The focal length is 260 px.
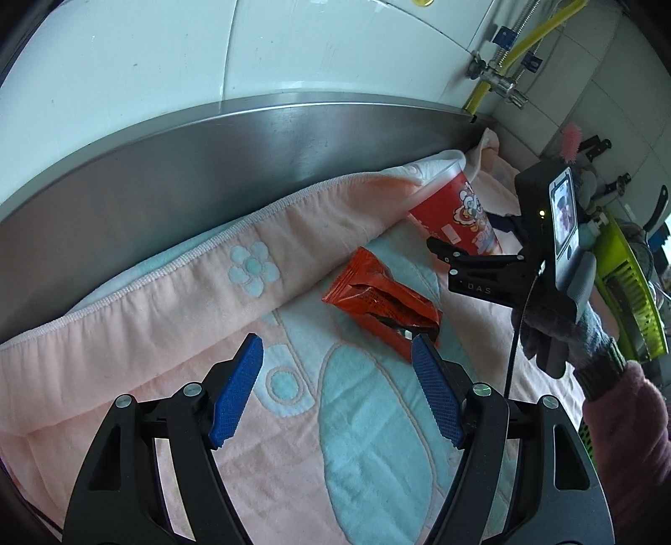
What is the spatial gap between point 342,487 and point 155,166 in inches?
9.73

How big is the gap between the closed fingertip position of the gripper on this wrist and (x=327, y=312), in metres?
0.077

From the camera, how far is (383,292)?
187 millimetres

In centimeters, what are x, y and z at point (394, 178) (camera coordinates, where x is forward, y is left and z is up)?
(27.4, -6.4, 10.3)

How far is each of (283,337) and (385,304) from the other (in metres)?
0.079

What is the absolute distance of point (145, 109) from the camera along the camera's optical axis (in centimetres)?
10.3

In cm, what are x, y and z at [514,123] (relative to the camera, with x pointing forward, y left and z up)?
(45.6, -44.2, 36.9)

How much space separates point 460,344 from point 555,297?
10.8cm

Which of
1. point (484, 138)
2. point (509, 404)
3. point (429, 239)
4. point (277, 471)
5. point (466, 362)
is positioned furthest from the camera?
point (484, 138)

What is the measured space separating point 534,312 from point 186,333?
0.854 feet

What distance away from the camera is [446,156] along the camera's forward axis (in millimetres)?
372

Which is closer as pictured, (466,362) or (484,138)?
(466,362)

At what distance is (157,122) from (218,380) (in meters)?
0.152

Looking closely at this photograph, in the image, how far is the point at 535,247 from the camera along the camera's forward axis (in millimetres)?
148

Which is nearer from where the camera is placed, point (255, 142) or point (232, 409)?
point (232, 409)

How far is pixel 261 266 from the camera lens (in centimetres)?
19.2

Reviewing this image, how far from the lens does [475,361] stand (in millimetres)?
221

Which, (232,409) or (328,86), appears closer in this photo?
(232,409)

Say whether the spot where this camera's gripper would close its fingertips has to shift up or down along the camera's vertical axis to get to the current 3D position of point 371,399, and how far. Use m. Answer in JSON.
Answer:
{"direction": "down", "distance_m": 0.062}

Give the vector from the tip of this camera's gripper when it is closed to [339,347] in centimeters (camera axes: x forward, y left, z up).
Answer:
(6.4, -0.2, -2.4)

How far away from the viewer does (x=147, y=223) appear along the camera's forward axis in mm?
148

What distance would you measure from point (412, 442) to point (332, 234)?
18.9cm

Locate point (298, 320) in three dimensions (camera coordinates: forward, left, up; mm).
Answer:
(197, 30, -39)

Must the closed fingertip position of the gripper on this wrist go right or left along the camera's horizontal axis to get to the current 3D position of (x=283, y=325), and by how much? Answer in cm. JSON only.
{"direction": "left", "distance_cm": 4.1}

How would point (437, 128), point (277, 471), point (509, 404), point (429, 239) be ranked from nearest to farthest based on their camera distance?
point (509, 404) < point (277, 471) < point (429, 239) < point (437, 128)

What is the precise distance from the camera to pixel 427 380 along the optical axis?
0.093m

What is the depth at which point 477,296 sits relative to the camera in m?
0.198
